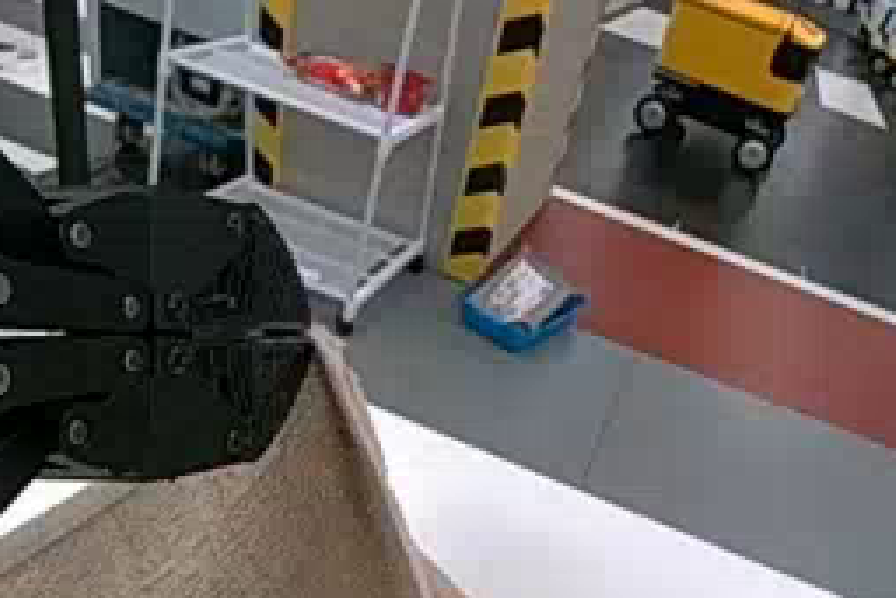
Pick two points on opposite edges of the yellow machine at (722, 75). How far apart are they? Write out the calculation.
Real span ≈ 68.8 cm
Endpoints: (664, 54), (798, 103)
Span in pixels = √((798 − 664)² + (103 − 54)²) = 143 px
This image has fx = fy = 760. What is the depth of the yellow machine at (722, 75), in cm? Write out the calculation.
Distance from the camera = focal length × real span ÷ span in pixels = 760 × 68.8 ÷ 143 = 365.7 cm
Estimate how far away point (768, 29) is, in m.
3.45
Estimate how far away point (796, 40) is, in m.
3.43
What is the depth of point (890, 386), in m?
2.32
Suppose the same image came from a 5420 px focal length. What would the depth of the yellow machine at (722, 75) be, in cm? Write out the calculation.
Distance from the camera = focal length × real span ÷ span in pixels = 5420 × 68.8 ÷ 143 = 2607.7 cm
